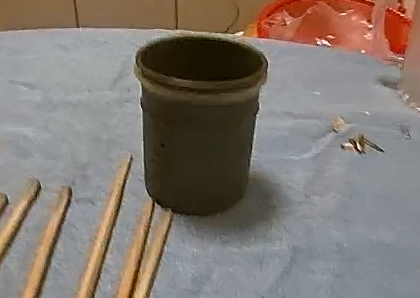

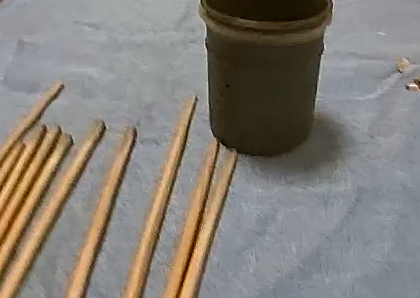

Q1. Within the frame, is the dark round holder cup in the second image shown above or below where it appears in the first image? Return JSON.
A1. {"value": "above"}

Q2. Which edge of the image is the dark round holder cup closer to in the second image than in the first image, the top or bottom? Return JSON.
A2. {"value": "top"}

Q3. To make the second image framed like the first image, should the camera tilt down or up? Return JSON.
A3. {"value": "up"}

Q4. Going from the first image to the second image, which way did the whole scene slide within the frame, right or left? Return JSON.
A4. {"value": "right"}

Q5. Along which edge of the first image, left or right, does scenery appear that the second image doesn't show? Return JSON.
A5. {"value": "right"}

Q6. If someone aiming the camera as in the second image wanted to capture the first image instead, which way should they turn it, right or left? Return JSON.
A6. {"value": "right"}

